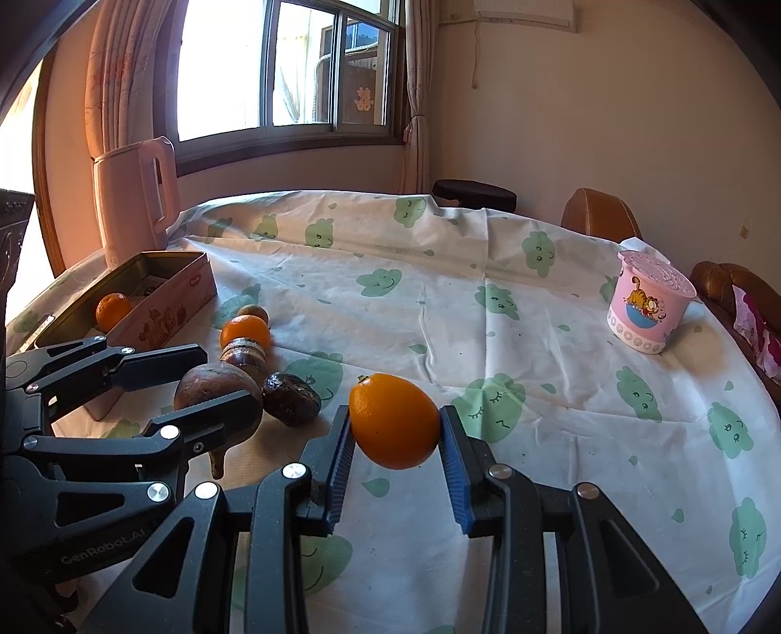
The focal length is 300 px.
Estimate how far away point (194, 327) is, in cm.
23.6
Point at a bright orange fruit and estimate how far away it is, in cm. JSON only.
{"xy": [394, 421], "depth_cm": 10.1}
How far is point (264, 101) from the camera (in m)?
1.040
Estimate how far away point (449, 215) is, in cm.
36.4
